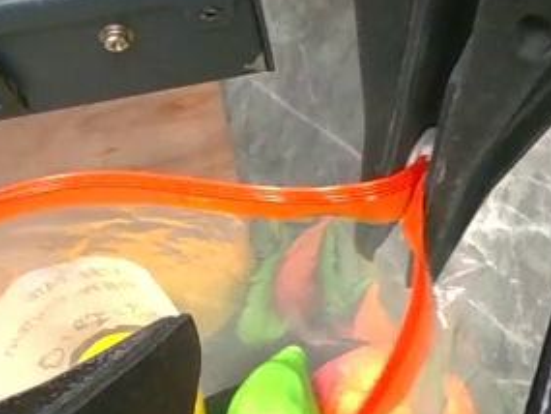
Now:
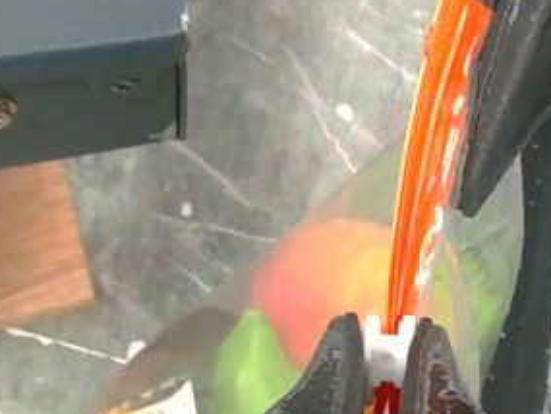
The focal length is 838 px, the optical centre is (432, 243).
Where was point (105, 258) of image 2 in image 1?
[266, 233]
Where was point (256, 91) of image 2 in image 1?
hidden
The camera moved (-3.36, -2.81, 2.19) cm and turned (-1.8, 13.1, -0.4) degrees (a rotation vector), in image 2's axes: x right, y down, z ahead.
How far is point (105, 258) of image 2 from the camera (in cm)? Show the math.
Same point in image 1: (266, 233)
Lens distortion: small
Corrected for the turn = (266, 233) rotated by (1.8, -13.1, 0.4) degrees = (53, 203)
Parallax in y = 203 − 258 = -55 px
Pixels from centre = 203 − 243 = -40 px
Depth = (focal length × move down − pixels from centre × move ahead) ÷ parallax = (838 × (-2.81) − (-40) × 2.19) ÷ (-55) = (-2354.78 − (-87.6)) ÷ (-55) = -2267.18 ÷ (-55) = 41.2 cm
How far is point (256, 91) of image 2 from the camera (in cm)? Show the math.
Same point in image 1: hidden, so can't triangulate
Estimated depth ≈ 46.7 cm
